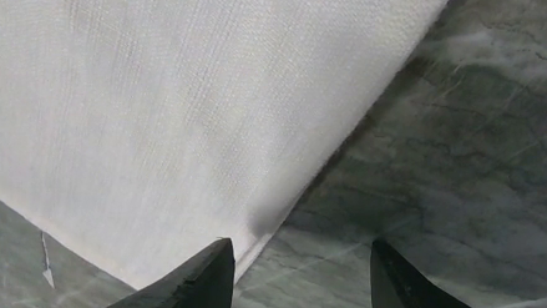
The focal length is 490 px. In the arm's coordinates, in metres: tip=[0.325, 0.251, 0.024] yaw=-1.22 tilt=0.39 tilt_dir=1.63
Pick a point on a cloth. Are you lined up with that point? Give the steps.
Cloth: pixel (142, 67)
Going straight down, the gripper lands at: (312, 231)
Error right in the image ~ -0.047 m
Error up in the image ~ 0.049 m
Image right, in the arm's axes = (cos(yaw), sin(yaw)) = (cos(-1.22), sin(-1.22)) = (0.344, -0.939)
Image up, in the arm's axes = (-sin(yaw), cos(yaw)) = (0.939, 0.344)
Move = error right * image right + error up * image up = -0.047 * (0.344, -0.939) + 0.049 * (0.939, 0.344) = (0.030, 0.061) m
New position = tip + move = (0.325, 0.251) + (0.030, 0.061) = (0.355, 0.312) m
Length of the move = sqrt(0.030**2 + 0.061**2) = 0.068 m
Lined up (within 0.02 m)? 0.068 >= 0.02, so no
